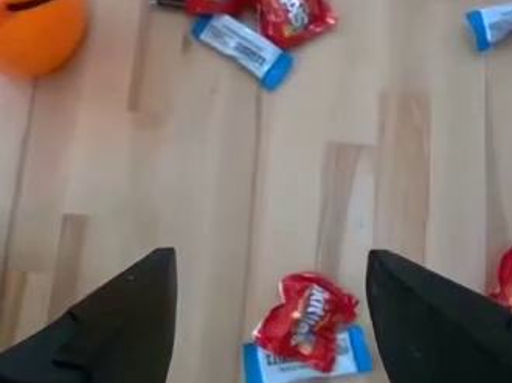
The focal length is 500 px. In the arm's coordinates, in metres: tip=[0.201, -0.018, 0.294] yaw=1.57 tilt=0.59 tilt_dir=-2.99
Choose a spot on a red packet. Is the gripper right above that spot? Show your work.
Red packet: at (306, 321)
Going straight down, the gripper lands at: (281, 295)
Error right in the picture ≈ 0.017 m
Error up in the picture ≈ -0.020 m
Picture right, in the arm's axes = (cos(yaw), sin(yaw)) = (cos(1.57), sin(1.57)) = (0.001, 1.000)
Picture up, in the arm's axes = (-sin(yaw), cos(yaw)) = (-1.000, 0.001)
Move = error right · picture right + error up · picture up = 0.017 · (0.001, 1.000) + (-0.020) · (-1.000, 0.001) = (0.020, 0.017) m
New position = tip + move = (0.201, -0.018) + (0.020, 0.017) = (0.221, -0.001) m
Distance to move = √(0.020² + 0.017²) = 0.026 m
Lined up (within 0.02 m)? 0.026 ≥ 0.02, so no
